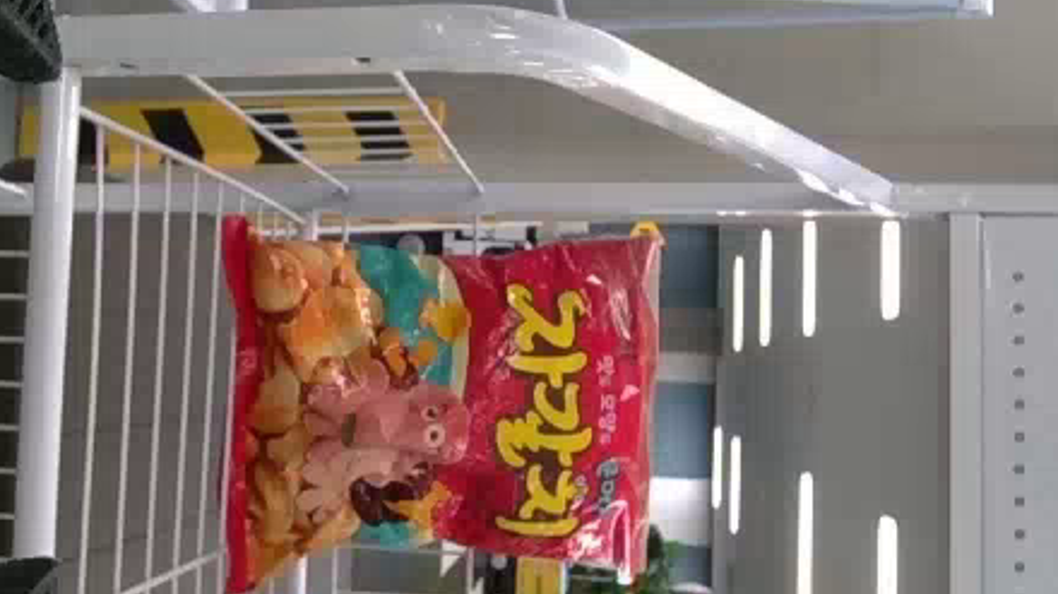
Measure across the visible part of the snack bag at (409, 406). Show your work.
Actual size ≈ 20.8 cm
Endpoints: (236, 406), (650, 406)
Size in the image = 650 − 236 = 414 px
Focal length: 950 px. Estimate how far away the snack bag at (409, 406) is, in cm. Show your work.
Depth = focal length × actual size ÷ size in the image = 950 × 20.8 ÷ 414 = 47.7 cm
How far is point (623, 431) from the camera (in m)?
0.474
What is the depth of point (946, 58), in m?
1.438
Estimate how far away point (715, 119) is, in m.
0.339
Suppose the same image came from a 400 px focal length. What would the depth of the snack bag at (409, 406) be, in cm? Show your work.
Depth = focal length × actual size ÷ size in the image = 400 × 20.8 ÷ 414 = 20.1 cm
